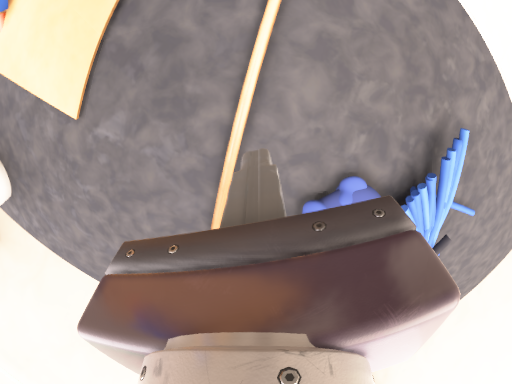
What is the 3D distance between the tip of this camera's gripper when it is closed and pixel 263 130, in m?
0.144

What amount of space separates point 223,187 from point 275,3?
27.3cm

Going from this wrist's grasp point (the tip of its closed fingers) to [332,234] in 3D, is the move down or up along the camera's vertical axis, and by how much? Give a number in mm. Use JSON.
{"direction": "down", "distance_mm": 36}

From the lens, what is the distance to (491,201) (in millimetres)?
368

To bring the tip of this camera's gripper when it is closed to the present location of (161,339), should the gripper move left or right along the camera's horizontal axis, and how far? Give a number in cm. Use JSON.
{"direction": "left", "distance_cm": 2.5}

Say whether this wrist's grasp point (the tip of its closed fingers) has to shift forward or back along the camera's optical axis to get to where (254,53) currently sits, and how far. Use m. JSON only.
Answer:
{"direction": "forward", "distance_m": 0.061}

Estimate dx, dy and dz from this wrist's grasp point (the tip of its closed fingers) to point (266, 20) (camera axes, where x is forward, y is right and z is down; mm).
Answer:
(36, 11, -187)

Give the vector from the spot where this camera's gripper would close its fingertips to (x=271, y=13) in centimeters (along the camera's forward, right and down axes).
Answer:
(3.1, 1.7, -19.6)

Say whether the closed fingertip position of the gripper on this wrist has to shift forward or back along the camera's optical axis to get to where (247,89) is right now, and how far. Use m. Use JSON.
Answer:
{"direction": "forward", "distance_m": 0.084}

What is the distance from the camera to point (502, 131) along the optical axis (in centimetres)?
27.2

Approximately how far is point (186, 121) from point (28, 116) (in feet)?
1.259

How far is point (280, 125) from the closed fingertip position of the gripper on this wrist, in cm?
14.6

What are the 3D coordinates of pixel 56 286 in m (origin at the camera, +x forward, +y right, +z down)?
(1.116, -1.509, 0.715)

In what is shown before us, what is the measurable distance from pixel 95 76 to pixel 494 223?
1.046 meters

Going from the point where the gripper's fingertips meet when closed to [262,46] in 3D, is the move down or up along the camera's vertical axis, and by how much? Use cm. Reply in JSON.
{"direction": "up", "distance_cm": 15.7}

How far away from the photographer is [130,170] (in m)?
0.347

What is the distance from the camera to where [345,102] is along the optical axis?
0.286 metres

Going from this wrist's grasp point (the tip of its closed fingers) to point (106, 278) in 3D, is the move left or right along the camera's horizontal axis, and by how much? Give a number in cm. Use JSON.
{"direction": "left", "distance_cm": 5.6}

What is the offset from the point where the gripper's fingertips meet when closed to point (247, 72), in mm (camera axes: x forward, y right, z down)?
(77, -13, -130)

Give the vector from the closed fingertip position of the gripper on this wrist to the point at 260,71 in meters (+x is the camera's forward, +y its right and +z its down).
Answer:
(0.085, 0.004, -0.136)
